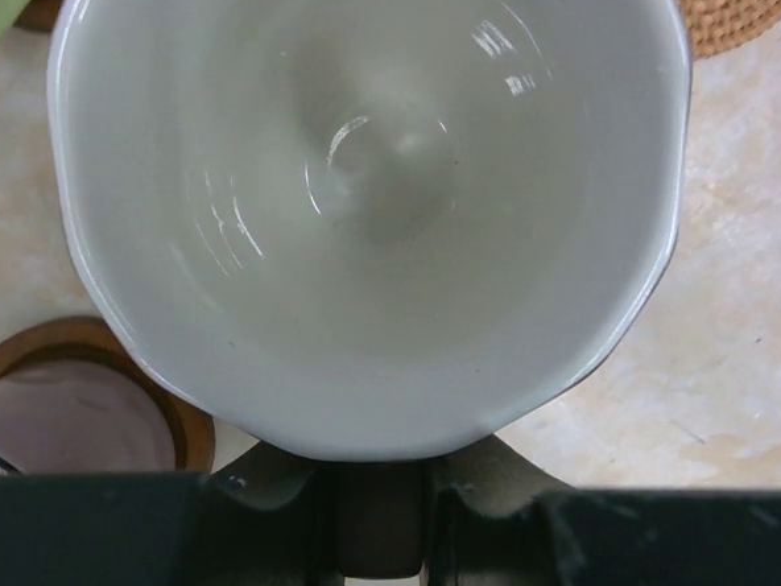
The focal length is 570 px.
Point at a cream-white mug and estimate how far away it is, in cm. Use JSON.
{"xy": [260, 177], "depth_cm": 10.7}
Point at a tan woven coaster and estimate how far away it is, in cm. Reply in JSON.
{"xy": [730, 12], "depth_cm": 21.1}
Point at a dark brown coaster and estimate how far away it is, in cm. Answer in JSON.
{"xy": [69, 338], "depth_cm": 23.8}
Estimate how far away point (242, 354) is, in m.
0.09
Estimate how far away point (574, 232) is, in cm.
8.2
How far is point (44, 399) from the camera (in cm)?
19.4
